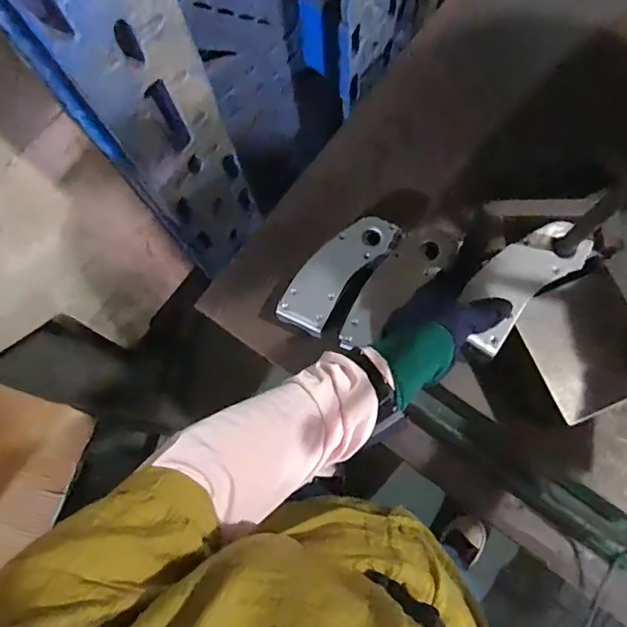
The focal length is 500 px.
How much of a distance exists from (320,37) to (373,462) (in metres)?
0.996

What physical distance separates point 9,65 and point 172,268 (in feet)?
2.060

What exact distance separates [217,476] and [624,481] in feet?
1.456

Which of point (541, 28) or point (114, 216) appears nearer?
point (541, 28)

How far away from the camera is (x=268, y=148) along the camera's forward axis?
1.156 metres

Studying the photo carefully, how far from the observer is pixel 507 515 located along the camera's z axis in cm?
59.9

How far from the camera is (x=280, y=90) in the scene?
3.483 feet

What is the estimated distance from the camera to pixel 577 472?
1.760ft

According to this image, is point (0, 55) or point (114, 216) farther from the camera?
point (114, 216)

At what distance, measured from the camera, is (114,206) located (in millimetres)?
1004

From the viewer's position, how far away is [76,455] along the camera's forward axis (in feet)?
2.610

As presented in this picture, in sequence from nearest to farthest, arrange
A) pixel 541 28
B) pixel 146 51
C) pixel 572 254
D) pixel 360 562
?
pixel 360 562
pixel 572 254
pixel 146 51
pixel 541 28

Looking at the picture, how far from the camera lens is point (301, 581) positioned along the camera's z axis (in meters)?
0.250

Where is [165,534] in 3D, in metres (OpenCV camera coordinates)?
(-0.084, 0.128, 0.293)

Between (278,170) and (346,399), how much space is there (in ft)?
2.936

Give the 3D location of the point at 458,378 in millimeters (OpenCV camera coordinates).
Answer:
(163, 73, 544)

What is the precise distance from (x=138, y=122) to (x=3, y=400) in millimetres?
504

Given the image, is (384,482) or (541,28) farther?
(384,482)

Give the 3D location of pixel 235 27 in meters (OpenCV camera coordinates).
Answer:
(-0.120, -0.452, 0.808)

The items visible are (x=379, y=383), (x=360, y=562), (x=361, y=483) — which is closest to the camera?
(x=360, y=562)

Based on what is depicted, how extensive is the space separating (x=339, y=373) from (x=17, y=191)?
0.614 meters

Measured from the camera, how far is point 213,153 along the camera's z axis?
763 mm

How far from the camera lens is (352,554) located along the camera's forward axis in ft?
1.232
